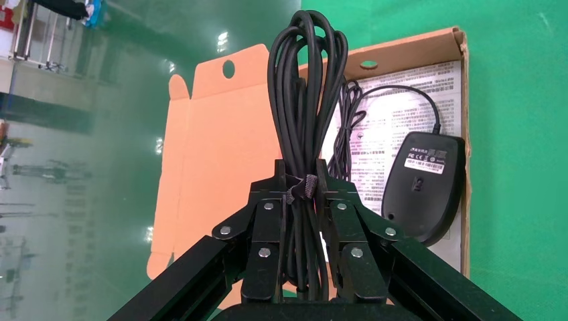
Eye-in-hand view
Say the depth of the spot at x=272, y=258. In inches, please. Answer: About 3.7in from the camera.
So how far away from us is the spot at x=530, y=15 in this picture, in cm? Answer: Approximately 22.9cm.
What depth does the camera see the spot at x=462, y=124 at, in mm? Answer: 244mm.
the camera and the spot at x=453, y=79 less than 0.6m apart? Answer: Yes
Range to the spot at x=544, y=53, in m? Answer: Estimated at 0.222m.
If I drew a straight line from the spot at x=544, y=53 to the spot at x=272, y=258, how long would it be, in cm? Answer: They're about 26.6cm apart.
